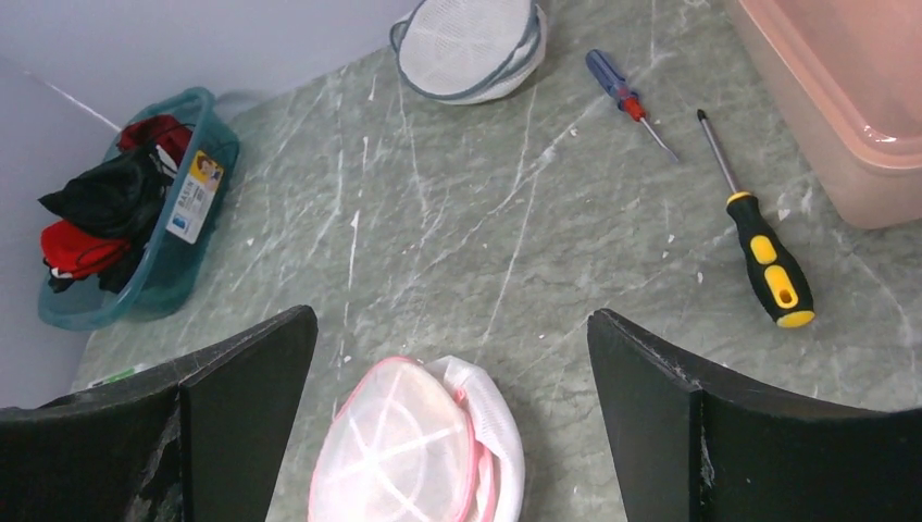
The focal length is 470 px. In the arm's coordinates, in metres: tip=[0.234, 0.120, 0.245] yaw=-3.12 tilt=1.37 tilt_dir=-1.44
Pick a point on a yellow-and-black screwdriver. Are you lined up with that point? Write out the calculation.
Yellow-and-black screwdriver: pixel (761, 245)
Where the gripper would land if lowered straight down: (618, 420)
Error right in the picture: about 0.115 m
Error up in the picture: about 0.103 m
Picture right, in the arm's axes = (cos(yaw), sin(yaw)) = (cos(-3.12), sin(-3.12)) = (-1.000, -0.022)
Picture up, in the arm's axes = (-sin(yaw), cos(yaw)) = (0.022, -1.000)
Move = error right * picture right + error up * picture up = 0.115 * (-1.000, -0.022) + 0.103 * (0.022, -1.000) = (-0.113, -0.106) m
Target = tip + move = (0.234, 0.120) + (-0.113, -0.106) = (0.121, 0.014) m
Distance to move = sqrt((-0.113)^2 + (-0.106)^2) = 0.155 m
Lined up (within 0.02 m)? 0.155 >= 0.02, so no
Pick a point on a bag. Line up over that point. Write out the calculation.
Bag: pixel (408, 450)
Where the gripper would land if lowered straight down: (618, 420)
Error right in the picture: about -0.142 m
Error up in the picture: about -0.019 m
Picture right, in the arm's axes = (cos(yaw), sin(yaw)) = (cos(-3.12), sin(-3.12)) = (-1.000, -0.022)
Picture up, in the arm's axes = (-sin(yaw), cos(yaw)) = (0.022, -1.000)
Move = error right * picture right + error up * picture up = -0.142 * (-1.000, -0.022) + (-0.019) * (0.022, -1.000) = (0.142, 0.022) m
Target = tip + move = (0.234, 0.120) + (0.142, 0.022) = (0.376, 0.142) m
Distance to move = sqrt(0.142^2 + 0.022^2) = 0.144 m
Lined up before the move (within 0.02 m)? 0.144 >= 0.02, so no
